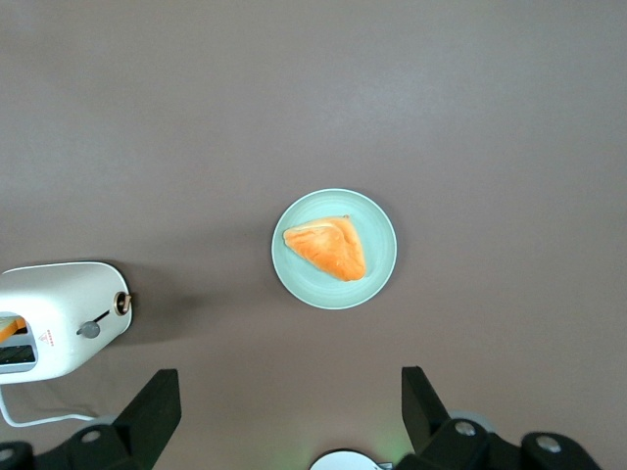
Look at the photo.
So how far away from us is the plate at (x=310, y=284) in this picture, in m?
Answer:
roughly 0.631 m
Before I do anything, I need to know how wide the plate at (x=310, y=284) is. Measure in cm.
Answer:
roughly 20.2 cm
